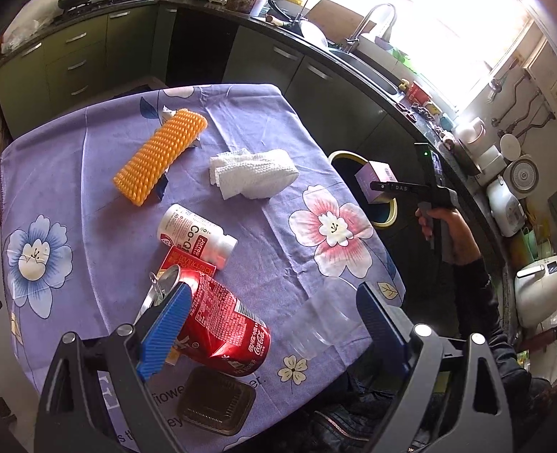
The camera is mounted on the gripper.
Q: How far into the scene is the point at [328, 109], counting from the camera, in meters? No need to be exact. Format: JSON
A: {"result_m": 0.81}
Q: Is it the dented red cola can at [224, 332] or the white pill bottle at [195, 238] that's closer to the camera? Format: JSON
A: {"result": "dented red cola can"}
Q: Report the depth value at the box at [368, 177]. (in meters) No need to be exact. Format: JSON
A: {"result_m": 0.47}
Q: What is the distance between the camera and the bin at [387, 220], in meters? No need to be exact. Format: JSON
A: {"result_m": 0.51}
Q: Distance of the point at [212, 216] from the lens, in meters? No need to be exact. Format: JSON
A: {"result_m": 0.28}
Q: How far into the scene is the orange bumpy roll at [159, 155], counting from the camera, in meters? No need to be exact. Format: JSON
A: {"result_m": 0.22}
